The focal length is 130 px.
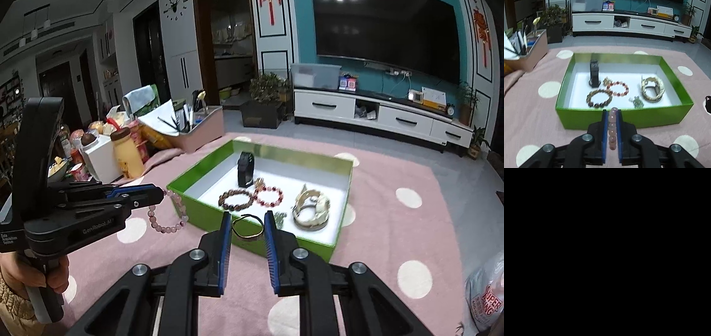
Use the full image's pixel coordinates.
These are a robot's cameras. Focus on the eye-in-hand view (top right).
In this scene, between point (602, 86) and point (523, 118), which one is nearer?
point (523, 118)

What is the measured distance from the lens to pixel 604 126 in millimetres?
96

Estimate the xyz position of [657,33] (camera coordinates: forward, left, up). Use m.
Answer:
(1.826, -0.810, 0.821)

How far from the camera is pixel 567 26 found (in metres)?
1.739

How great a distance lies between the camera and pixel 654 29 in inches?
70.14

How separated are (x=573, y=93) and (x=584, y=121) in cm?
12.0

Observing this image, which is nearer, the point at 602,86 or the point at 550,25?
the point at 602,86

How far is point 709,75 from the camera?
1258 millimetres

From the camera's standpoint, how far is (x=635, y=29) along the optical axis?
1.773 meters

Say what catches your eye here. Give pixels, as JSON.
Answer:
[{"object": "pink bead bracelet", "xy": [612, 129]}]

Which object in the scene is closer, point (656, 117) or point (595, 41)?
point (656, 117)

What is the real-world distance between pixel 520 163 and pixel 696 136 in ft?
1.313

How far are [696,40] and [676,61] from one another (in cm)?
258.4

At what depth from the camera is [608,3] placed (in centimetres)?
158.8

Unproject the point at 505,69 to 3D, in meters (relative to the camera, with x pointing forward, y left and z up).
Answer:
(0.339, 0.363, 0.049)

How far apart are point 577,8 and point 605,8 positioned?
408mm

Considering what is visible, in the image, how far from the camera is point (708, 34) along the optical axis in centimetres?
203.8

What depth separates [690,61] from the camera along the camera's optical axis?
0.524 m
